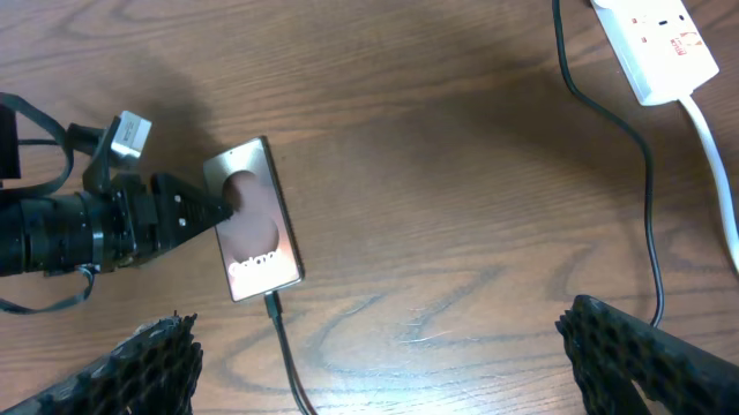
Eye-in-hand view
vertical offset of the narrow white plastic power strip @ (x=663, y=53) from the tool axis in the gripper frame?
0.06 m up
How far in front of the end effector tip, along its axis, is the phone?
~0.26 m
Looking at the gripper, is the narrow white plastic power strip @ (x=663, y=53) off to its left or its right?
right
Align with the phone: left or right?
left
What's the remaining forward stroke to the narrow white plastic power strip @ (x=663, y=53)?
~0.31 m
